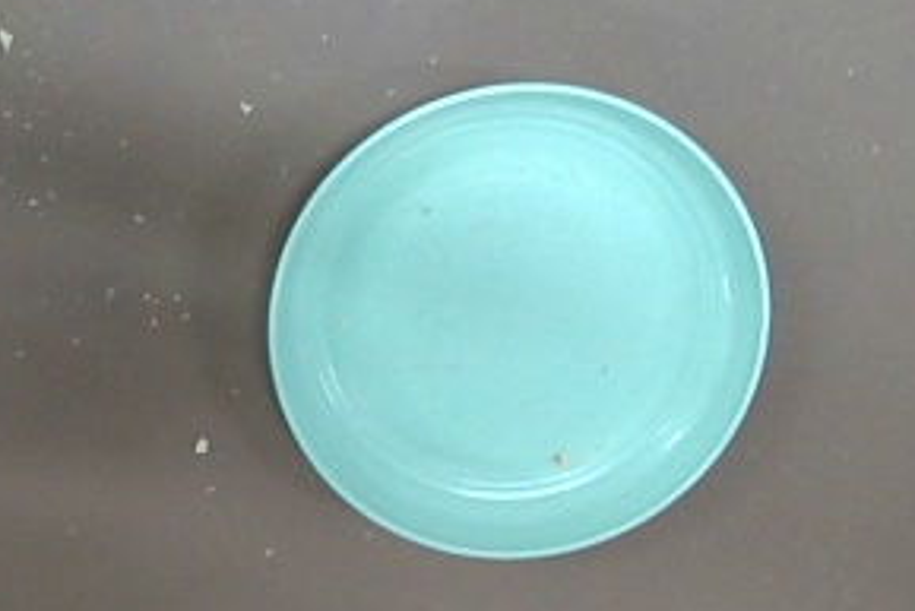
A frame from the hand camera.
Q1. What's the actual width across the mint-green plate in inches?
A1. Approximately 8.0 inches.

